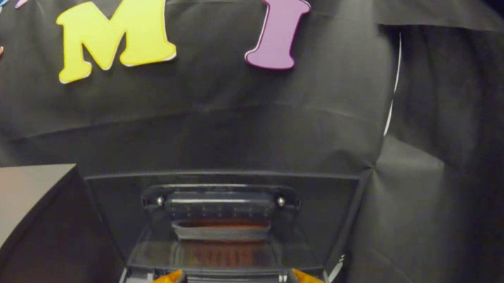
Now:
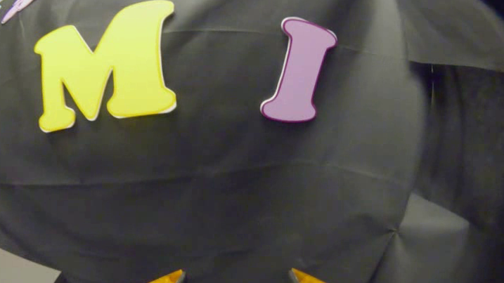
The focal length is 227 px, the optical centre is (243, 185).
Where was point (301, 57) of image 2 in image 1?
[278, 20]
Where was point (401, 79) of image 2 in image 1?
[370, 38]
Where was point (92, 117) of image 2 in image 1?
[106, 67]
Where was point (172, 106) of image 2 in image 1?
[173, 55]
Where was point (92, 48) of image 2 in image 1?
[108, 17]
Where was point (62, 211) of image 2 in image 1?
[72, 153]
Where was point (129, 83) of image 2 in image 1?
[139, 40]
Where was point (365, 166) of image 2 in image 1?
[339, 107]
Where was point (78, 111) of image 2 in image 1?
[94, 63]
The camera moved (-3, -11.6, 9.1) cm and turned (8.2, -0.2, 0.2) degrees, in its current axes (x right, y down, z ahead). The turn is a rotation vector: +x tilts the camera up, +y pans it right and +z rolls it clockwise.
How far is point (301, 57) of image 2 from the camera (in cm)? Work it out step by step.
In image 1: (278, 20)
Lens distortion: too large to triangulate
Depth by eye ≈ 40.0 cm
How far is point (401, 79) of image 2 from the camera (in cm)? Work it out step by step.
In image 1: (370, 38)
Lens distortion: too large to triangulate
Depth by eye ≈ 38.4 cm
